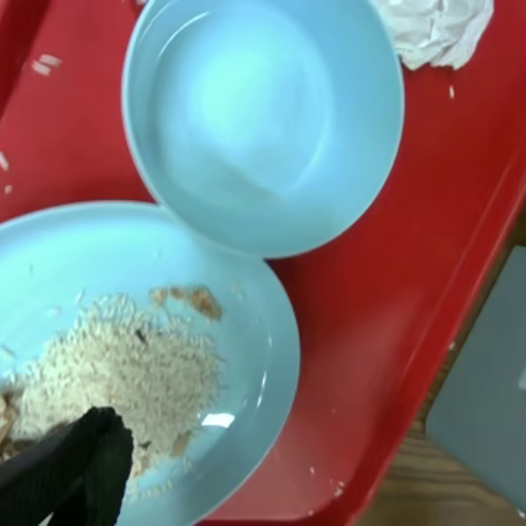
How much lateral travel brings the tool tip in line with the large light blue plate near (x=103, y=249)? Tell me briefly.
Answer: 10.1 centimetres left or so.
How much lateral travel brings the tool tip in line with the white napkin near (x=437, y=27)? Tell me briefly.
Answer: 5.6 centimetres right or so.
How much lateral travel brings the tool tip in line with the bowl near (x=265, y=81)? Tell me briefly.
Answer: 3.2 centimetres left or so.
How far is the bowl near (x=265, y=81) beyond where the jaws currently end, along the gripper axis? Tell me briefly.
Answer: 17.1 centimetres or so.
